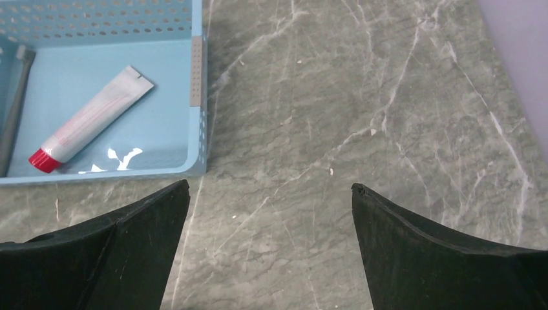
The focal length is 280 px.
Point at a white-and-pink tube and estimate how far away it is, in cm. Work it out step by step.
Pixel: (126, 88)
Edges: (38, 168), (141, 75)
Size in the image = sqrt((141 - 38)**2 + (168 - 75)**2) = 139 px
Real size ~ 16.2 cm
Distance = focal length * real size / size in the image = 280 * 16.2 / 139 = 32.6 cm
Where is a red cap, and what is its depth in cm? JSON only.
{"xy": [41, 159], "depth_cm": 31.8}
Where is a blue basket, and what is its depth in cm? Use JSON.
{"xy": [92, 37], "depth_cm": 37.2}
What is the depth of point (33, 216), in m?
0.338
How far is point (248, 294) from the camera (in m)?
0.315
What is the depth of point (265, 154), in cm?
35.0
